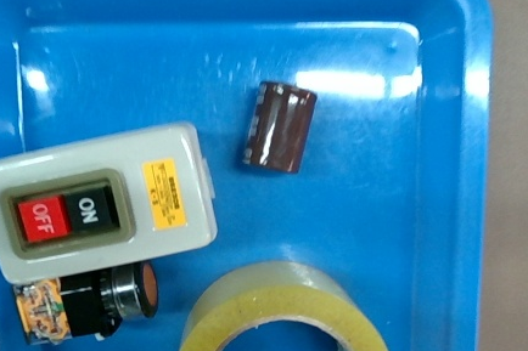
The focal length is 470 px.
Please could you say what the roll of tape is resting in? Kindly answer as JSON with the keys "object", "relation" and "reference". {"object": "roll of tape", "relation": "in", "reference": "blue tray"}
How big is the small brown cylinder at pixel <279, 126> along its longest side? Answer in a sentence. Measured along its longest side, the small brown cylinder at pixel <279, 126> is about 1.7 inches.
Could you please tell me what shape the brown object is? A short cylinder
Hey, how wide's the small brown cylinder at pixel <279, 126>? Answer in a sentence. The physical width of the small brown cylinder at pixel <279, 126> comes out to 1.2 inches.
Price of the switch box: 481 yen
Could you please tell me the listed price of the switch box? 481 yen
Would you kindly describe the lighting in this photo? Bright light from above leaves white reflections on the shiny blue surface.
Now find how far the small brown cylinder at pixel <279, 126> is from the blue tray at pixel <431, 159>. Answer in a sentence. In the real scene, the blue tray at pixel <431, 159> and the small brown cylinder at pixel <279, 126> are separated by 3.4 inches, point to point.
